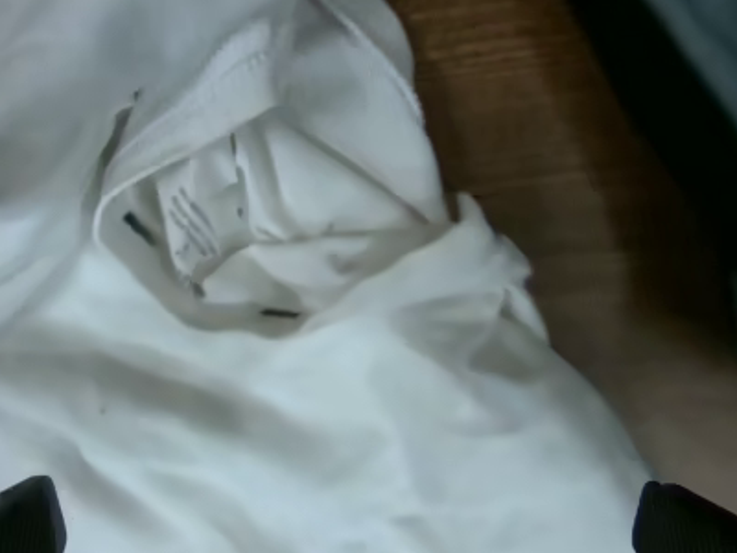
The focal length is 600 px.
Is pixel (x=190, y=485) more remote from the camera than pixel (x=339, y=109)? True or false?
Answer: true
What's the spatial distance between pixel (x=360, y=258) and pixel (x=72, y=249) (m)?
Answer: 0.095 m
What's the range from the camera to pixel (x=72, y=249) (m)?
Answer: 0.194 m
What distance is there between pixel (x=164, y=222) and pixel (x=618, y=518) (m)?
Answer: 0.181 m
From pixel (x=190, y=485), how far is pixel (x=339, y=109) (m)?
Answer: 0.142 m
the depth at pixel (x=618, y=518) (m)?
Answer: 0.203 m
